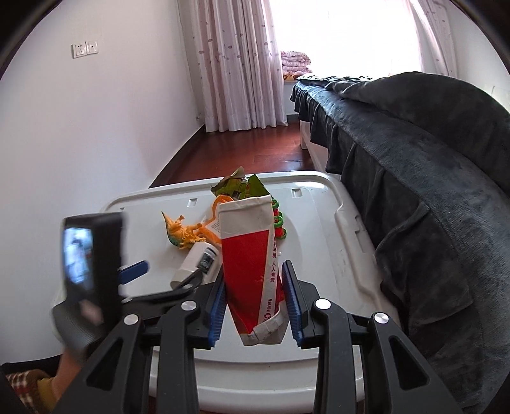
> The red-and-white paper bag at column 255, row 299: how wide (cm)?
2.7 cm.
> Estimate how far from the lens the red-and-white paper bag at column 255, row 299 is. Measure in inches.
3.5 in.
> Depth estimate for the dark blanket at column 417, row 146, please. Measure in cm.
21.4 cm.
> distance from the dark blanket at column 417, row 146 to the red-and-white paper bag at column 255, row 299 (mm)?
323 mm.
